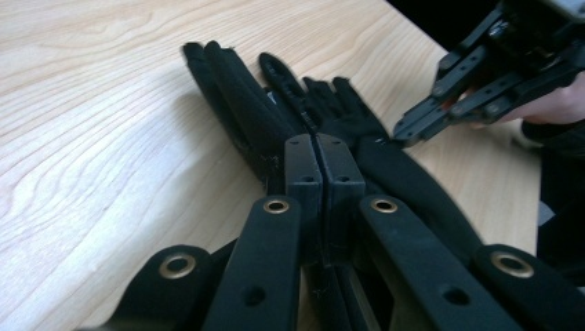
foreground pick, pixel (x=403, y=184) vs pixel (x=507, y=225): pixel (x=403, y=184)
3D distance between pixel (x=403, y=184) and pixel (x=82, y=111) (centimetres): 19
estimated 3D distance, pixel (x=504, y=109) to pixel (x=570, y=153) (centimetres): 15
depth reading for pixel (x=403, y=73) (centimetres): 32
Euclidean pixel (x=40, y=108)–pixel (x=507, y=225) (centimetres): 35
